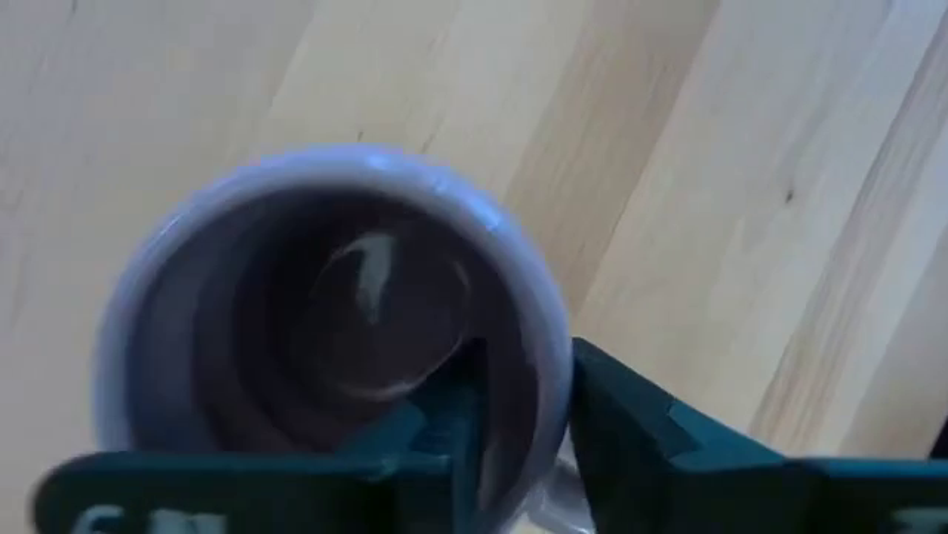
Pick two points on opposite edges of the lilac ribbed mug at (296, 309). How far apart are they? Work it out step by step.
Actual size ~ 8.5 cm
Endpoints: (125, 272), (571, 369)
Size in pixels = sqrt((571 - 125)**2 + (369 - 272)**2) = 456 px
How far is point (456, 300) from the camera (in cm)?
17.4
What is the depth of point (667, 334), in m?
0.206
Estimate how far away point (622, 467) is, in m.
0.072
